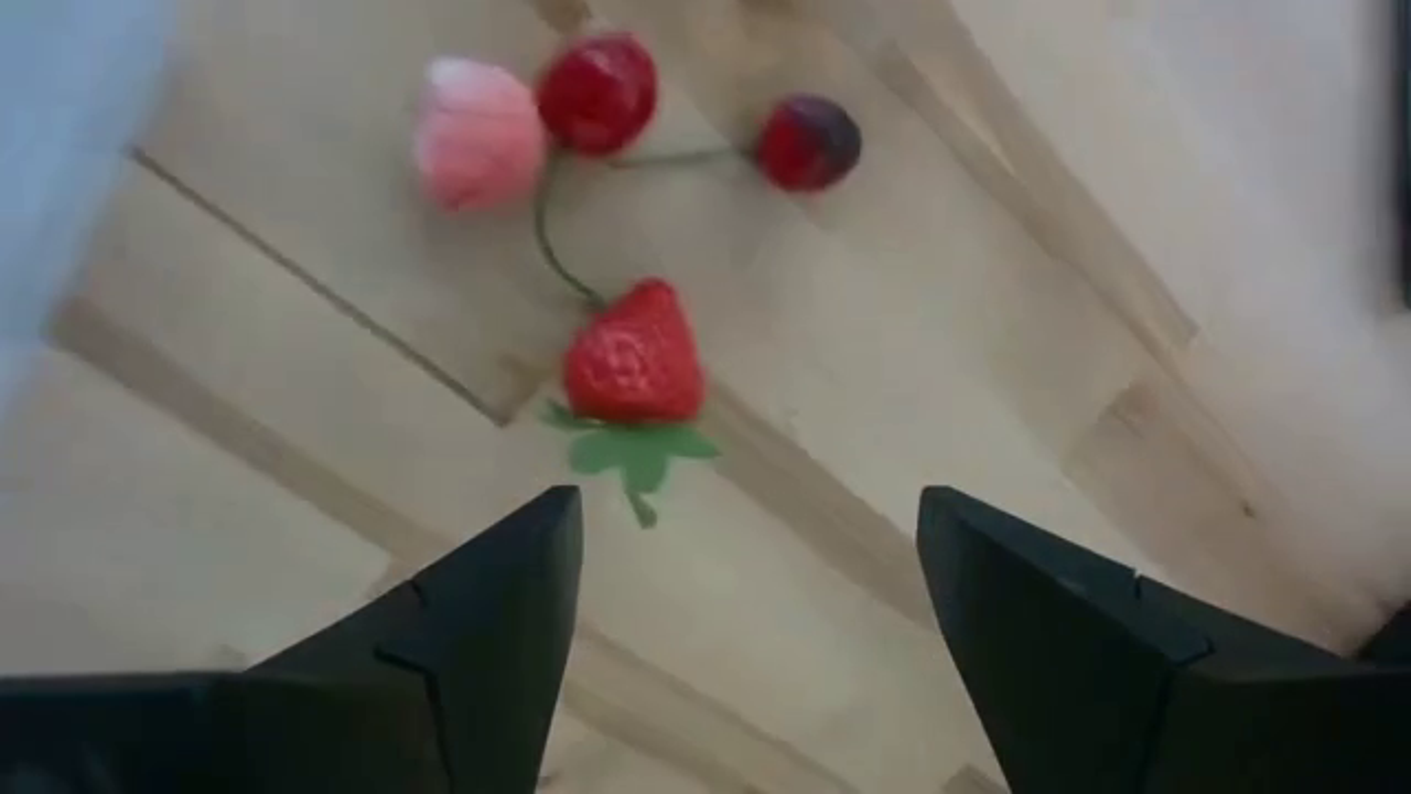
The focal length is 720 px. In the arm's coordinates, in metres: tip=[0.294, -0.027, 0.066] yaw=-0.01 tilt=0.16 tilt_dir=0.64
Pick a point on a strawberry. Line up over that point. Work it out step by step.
Strawberry: at (633, 356)
Going straight down, the gripper lands at: (706, 391)
Offset right in the image ≈ -0.018 m
Offset up in the image ≈ 0.014 m
Image right, in the arm's axes = (cos(yaw), sin(yaw)) = (cos(-0.01), sin(-0.01)) = (1.000, -0.010)
Image up, in the arm's axes = (-sin(yaw), cos(yaw)) = (0.010, 1.000)
Move = offset right · image right + offset up · image up = -0.018 · (1.000, -0.010) + 0.014 · (0.010, 1.000) = (-0.018, 0.014) m
Target = tip + move = (0.294, -0.027) + (-0.018, 0.014) = (0.276, -0.013) m
Distance to move = √((-0.018)² + 0.014²) = 0.023 m
Already lined up (within 0.02 m)? 0.023 ≥ 0.02, so no
